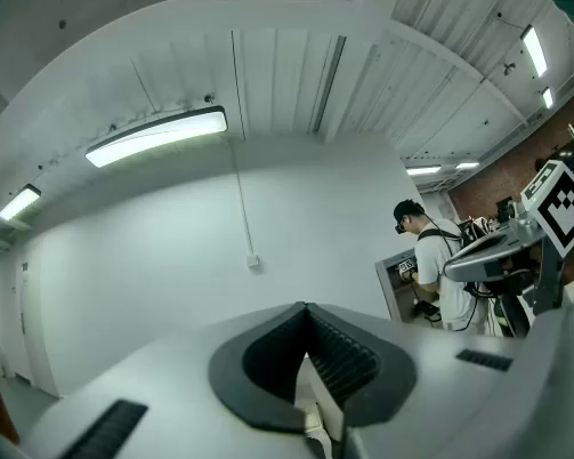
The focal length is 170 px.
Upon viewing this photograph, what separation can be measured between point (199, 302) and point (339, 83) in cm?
208.0

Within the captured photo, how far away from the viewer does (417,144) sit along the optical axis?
2218mm

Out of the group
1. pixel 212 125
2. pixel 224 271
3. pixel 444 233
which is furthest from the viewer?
pixel 224 271

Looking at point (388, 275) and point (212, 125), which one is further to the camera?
point (388, 275)

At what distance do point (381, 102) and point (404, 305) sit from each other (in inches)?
82.55

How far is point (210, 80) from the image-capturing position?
97.7 centimetres

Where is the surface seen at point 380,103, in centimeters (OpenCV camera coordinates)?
(102.1, -140.5, 147.1)

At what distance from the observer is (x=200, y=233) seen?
1.316 m

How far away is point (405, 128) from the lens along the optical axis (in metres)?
1.870

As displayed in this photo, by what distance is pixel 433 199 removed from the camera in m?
3.864

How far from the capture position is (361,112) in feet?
5.185

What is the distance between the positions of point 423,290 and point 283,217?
1.462 m

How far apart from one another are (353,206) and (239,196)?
3.371ft

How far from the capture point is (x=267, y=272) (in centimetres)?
127.7

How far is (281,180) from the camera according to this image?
152.1 cm

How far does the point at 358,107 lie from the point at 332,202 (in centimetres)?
113.8

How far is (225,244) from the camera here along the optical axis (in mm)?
1311

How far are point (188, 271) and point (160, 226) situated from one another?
47.1 centimetres

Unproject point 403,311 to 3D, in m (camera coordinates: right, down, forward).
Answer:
(0.982, 0.720, 1.221)

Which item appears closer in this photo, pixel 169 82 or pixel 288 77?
pixel 169 82

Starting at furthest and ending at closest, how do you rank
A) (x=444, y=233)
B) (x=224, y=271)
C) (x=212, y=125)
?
(x=224, y=271) → (x=212, y=125) → (x=444, y=233)

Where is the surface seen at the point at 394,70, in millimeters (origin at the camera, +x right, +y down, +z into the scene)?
(1004, -1534, 1081)

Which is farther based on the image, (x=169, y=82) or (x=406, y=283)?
(x=406, y=283)
